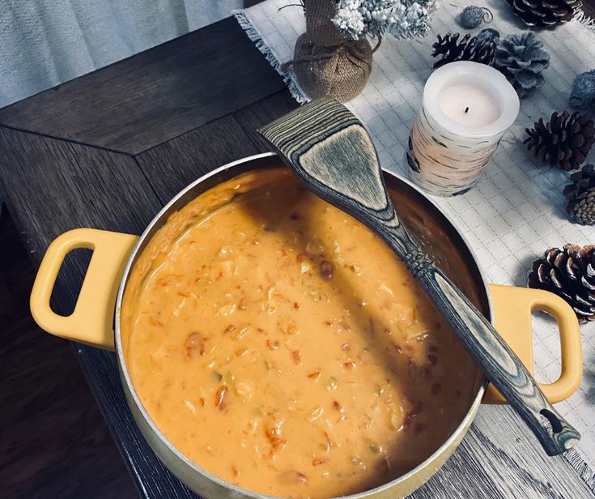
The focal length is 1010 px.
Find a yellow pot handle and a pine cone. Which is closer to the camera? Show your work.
Yellow pot handle: pixel (522, 336), depth ≈ 67.9 cm
Pine cone: pixel (522, 61), depth ≈ 83.6 cm
Compare the depths: 67.9 < 83.6
Closer to the camera: yellow pot handle
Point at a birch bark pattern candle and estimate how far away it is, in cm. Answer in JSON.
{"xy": [459, 125], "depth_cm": 74.4}
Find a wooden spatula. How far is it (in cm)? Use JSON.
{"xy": [371, 204], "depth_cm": 68.6}
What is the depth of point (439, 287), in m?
0.658
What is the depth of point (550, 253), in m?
0.775
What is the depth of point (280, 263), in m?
0.752
